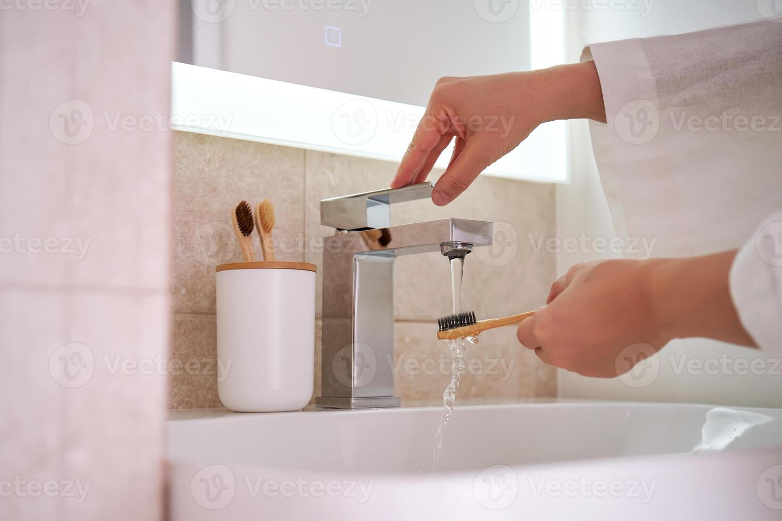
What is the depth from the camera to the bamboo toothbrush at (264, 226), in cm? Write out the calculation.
Edge pixels: (263, 200), (268, 261)
Actual size parallel to the image plane ≈ 6.2 cm
Size in pixels = √((268 - 263)² + (261 - 200)²) = 61 px
Focal length ≈ 650 px
Distance = focal length · actual size / size in pixels = 650 · 6.2 / 61 = 66.1 cm
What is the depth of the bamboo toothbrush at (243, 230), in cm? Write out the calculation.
Edge pixels: (240, 202), (249, 261)
Actual size parallel to the image plane ≈ 6.1 cm
Size in pixels = √((249 - 240)² + (261 - 202)²) = 60 px
Distance = focal length · actual size / size in pixels = 650 · 6.1 / 60 = 66.1 cm
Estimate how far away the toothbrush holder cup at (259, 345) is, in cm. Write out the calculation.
Edge pixels: (265, 262), (265, 412)
Actual size parallel to the image plane ≈ 13.9 cm
Size in pixels = 412 - 262 = 150 px
Distance = focal length · actual size / size in pixels = 650 · 13.9 / 150 = 60.2 cm
